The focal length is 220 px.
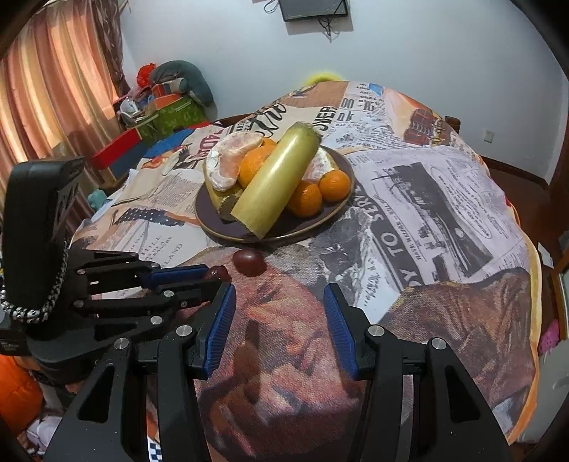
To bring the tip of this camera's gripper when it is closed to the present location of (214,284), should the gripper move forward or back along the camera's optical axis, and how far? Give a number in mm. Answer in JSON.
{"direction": "forward", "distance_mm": 27}

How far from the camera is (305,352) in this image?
4.95 inches

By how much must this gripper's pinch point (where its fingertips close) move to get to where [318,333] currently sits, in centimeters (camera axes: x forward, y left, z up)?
(0.6, -2.6, -2.9)

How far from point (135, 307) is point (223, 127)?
1055 mm

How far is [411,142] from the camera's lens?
31.1 cm

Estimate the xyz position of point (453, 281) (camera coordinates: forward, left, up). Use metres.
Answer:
(0.146, -0.155, -0.040)

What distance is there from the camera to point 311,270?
17.3 cm

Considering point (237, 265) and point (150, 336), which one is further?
point (237, 265)

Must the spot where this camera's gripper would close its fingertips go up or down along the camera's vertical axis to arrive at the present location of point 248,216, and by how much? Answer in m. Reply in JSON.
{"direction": "up", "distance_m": 0.052}

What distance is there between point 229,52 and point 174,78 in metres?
0.458

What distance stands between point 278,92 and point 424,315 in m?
1.605

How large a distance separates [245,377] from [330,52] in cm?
155.1

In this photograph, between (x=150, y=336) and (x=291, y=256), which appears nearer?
(x=150, y=336)

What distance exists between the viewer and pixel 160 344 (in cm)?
6.5

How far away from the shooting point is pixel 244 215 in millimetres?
172

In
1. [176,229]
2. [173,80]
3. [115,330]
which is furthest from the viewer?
[173,80]

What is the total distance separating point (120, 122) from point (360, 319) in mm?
2116

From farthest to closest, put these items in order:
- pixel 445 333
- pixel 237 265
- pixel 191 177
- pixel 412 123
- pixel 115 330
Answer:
1. pixel 412 123
2. pixel 191 177
3. pixel 237 265
4. pixel 445 333
5. pixel 115 330

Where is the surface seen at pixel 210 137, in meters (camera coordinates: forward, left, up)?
(0.418, 0.142, 0.208)

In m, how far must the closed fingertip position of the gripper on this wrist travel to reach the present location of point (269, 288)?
0.041

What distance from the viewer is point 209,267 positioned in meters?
0.195

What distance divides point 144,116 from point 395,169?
1.763m

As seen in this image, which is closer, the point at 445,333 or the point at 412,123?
the point at 445,333

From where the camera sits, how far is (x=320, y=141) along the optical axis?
0.630ft

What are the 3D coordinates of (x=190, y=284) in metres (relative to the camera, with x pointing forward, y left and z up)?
(0.143, 0.061, -0.034)

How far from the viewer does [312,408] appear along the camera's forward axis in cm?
9.6

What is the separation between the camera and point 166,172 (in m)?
0.384
